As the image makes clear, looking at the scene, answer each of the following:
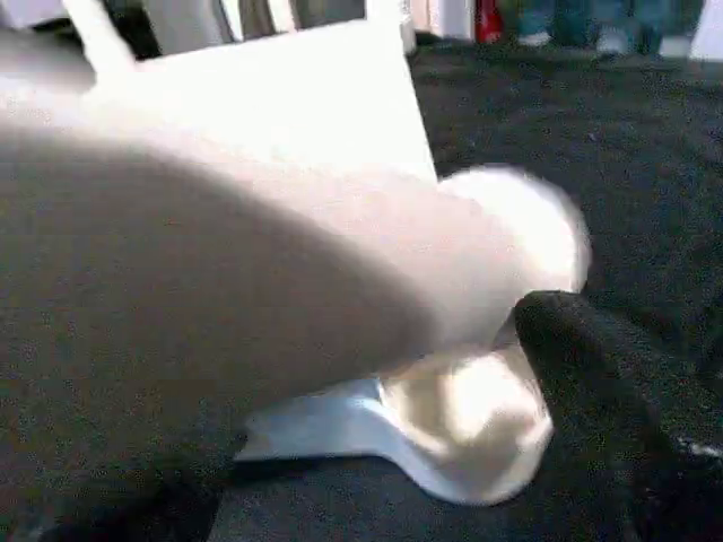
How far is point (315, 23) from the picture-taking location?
0.72 m

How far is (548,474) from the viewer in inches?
6.29

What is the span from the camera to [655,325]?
0.656 ft

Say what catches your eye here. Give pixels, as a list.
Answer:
- loose white table leg (284, 260)
